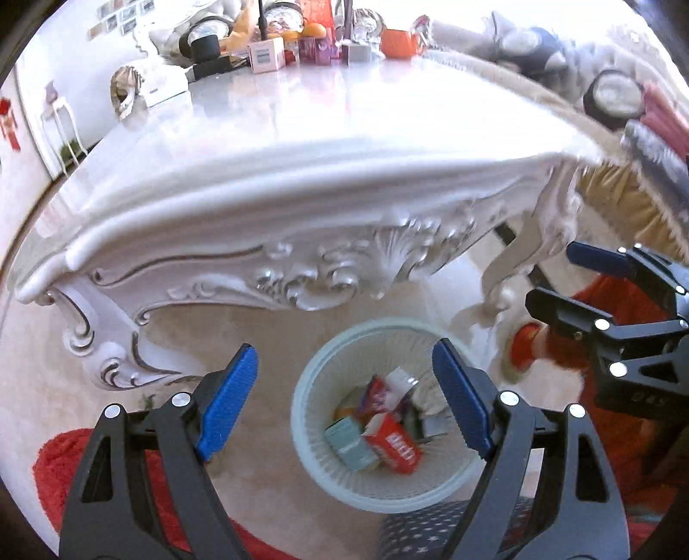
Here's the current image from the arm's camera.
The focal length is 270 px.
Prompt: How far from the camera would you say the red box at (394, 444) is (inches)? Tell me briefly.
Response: The red box at (394, 444) sits 12.6 inches from the camera.

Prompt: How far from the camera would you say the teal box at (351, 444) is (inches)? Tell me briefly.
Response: The teal box at (351, 444) sits 13.2 inches from the camera.

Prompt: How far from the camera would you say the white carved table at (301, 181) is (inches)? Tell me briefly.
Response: The white carved table at (301, 181) sits 5.5 inches from the camera.

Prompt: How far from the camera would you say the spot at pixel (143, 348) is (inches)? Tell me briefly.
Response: The spot at pixel (143, 348) sits 10.5 inches from the camera.

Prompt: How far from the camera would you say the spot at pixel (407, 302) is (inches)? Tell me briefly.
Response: The spot at pixel (407, 302) sits 24.5 inches from the camera.

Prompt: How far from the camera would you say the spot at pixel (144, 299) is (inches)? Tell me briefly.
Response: The spot at pixel (144, 299) sits 8.6 inches from the camera.

